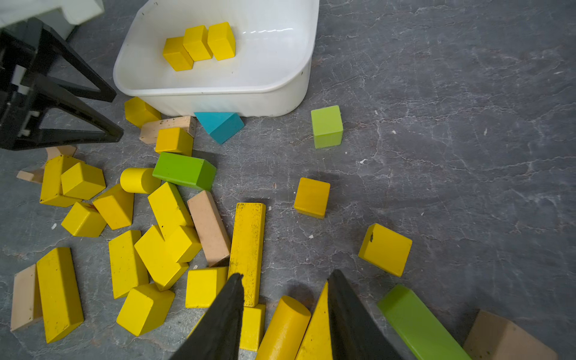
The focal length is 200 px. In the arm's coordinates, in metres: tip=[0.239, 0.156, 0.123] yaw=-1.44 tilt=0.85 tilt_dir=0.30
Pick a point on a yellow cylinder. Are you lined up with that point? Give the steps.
Yellow cylinder: at (289, 324)
Where the gripper would land if lowered straight down: (306, 273)
Error right in the image ≈ -0.013 m
Error up in the image ≈ -0.035 m
Image right, in the arm's axes = (cos(yaw), sin(yaw)) = (cos(-1.44), sin(-1.44)) = (0.130, -0.991)
Image up, in the arm's axes = (-sin(yaw), cos(yaw)) = (0.991, 0.130)
Move = error right * image right + error up * image up = -0.013 * (0.130, -0.991) + (-0.035) * (0.991, 0.130) = (-0.036, 0.008) m
Target = tip + move = (0.239, 0.156) + (-0.036, 0.008) = (0.203, 0.164) m
Distance to move = sqrt((-0.036)^2 + 0.008^2) = 0.037 m
Lined up (within 0.02 m)? 0.037 >= 0.02, so no
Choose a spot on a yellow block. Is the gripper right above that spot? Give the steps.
Yellow block: at (55, 266)
Where the gripper would land if lowered straight down: (306, 273)
Error right in the image ≈ -0.292 m
Error up in the image ≈ 0.000 m
Image right, in the arm's axes = (cos(yaw), sin(yaw)) = (cos(-1.44), sin(-1.44)) = (0.130, -0.991)
Image up, in the arm's axes = (-sin(yaw), cos(yaw)) = (0.991, 0.130)
Move = error right * image right + error up * image up = -0.292 * (0.130, -0.991) + 0.000 * (0.991, 0.130) = (-0.038, 0.289) m
Target = tip + move = (0.239, 0.156) + (-0.038, 0.289) = (0.201, 0.445) m
Distance to move = sqrt((-0.038)^2 + 0.289^2) = 0.291 m
Lined up (within 0.02 m)? 0.291 >= 0.02, so no
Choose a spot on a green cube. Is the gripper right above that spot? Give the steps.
Green cube: at (327, 119)
Where the gripper would land if lowered straight down: (306, 273)
Error right in the image ≈ 0.030 m
Error up in the image ≈ 0.141 m
Image right, in the arm's axes = (cos(yaw), sin(yaw)) = (cos(-1.44), sin(-1.44)) = (0.130, -0.991)
Image up, in the arm's axes = (-sin(yaw), cos(yaw)) = (0.991, 0.130)
Move = error right * image right + error up * image up = 0.030 * (0.130, -0.991) + 0.141 * (0.991, 0.130) = (0.144, -0.011) m
Target = tip + move = (0.239, 0.156) + (0.144, -0.011) = (0.383, 0.145) m
Distance to move = sqrt(0.144^2 + (-0.011)^2) = 0.144 m
Lined up (within 0.02 m)? 0.144 >= 0.02, so no
